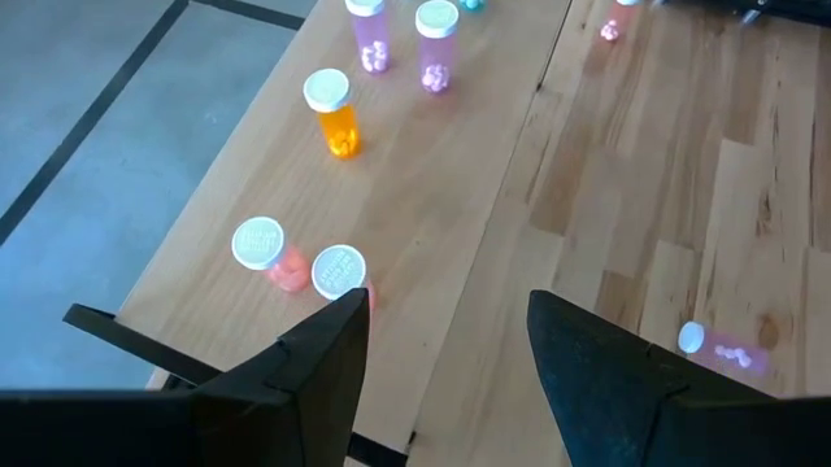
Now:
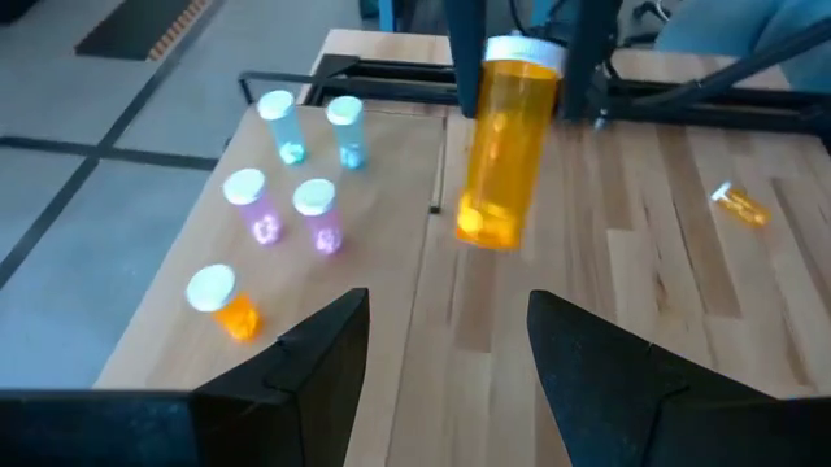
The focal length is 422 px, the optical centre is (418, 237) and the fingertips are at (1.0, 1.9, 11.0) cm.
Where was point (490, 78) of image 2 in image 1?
out of view
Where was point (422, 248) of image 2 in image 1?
[524, 120]
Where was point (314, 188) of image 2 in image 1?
[438, 8]
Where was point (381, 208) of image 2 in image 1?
[493, 55]
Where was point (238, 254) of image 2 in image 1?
[349, 69]
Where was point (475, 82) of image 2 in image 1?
out of view
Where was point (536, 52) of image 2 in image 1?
out of view
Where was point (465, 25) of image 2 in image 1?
out of view
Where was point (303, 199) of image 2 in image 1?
[425, 17]
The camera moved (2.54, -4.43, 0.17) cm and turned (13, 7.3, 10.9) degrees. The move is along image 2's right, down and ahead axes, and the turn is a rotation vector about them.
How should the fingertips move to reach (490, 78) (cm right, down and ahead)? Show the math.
Match in image 1: out of view, so can't triangulate
Depth by eye ≈ 12.8 cm
Right of the camera = (x - centre x) · depth / focal length = (490 - 418) · 12.8 / 422 = 2.2 cm
Down from the camera = (y - centre y) · depth / focal length = (78 - 237) · 12.8 / 422 = -4.8 cm
Offset = (right, down, depth) - fingertips = (2.2, -4.8, 12.8) - (1.0, 1.9, 11.0) = (1.2, -6.7, 1.8) cm
Between the fingers? no
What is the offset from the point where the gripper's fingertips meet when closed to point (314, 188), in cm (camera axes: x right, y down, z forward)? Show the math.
Match in image 1: (438, 8)
Lens distortion: small
Corrected for the turn = (438, 8) rotated by (-13, -7.3, -10.9) degrees = (353, 124)
Parallax in y = 124 - 188 = -64 px
Pixels from centre = 124 - 237 = -113 px
Depth = (focal length · move down - pixels from centre · move ahead) / parallax = (422 · (-4.43) - (-113) · 0.17) / (-64) = (-1869.46 - (-19.21)) / (-64) = -1850.25 / (-64) = 28.9 cm
Right of the camera = (x - centre x) · depth / focal length = (314 - 418) · 28.9 / 422 = -7.1 cm
Down from the camera = (y - centre y) · depth / focal length = (188 - 237) · 28.9 / 422 = -3.4 cm
Offset = (right, down, depth) - fingertips = (-7.1, -3.4, 28.9) - (1.0, 1.9, 11.0) = (-8.1, -5.3, 17.9) cm
Between the fingers? no
